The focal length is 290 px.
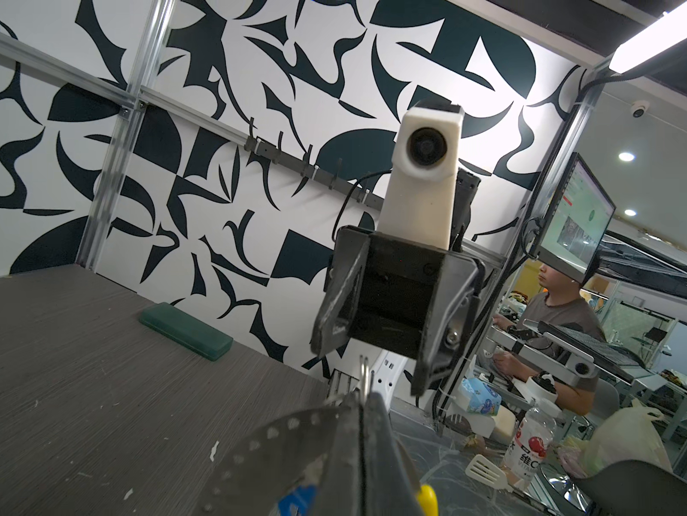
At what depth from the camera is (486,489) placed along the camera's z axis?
61.8 cm

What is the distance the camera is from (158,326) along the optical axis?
0.662 m

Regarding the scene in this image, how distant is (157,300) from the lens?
836 millimetres

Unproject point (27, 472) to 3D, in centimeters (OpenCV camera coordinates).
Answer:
(-36.3, 23.0, 36.6)

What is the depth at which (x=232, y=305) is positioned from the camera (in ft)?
2.686

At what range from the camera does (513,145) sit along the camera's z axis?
2.257ft

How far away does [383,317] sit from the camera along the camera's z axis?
19.3 centimetres

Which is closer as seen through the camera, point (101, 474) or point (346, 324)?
point (346, 324)

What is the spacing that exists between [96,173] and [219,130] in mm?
328

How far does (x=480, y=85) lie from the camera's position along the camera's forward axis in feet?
2.221

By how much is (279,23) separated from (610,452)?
168.0cm

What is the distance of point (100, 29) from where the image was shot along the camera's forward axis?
0.627 meters

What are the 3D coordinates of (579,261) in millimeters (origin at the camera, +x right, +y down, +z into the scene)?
(590, 9, 682)

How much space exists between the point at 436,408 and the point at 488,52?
863mm

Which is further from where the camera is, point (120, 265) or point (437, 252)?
point (120, 265)

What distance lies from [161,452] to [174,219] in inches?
21.30

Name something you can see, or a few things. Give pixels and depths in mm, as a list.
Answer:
- dark green case (185, 330): 666 mm

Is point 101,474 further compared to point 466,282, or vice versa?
point 101,474
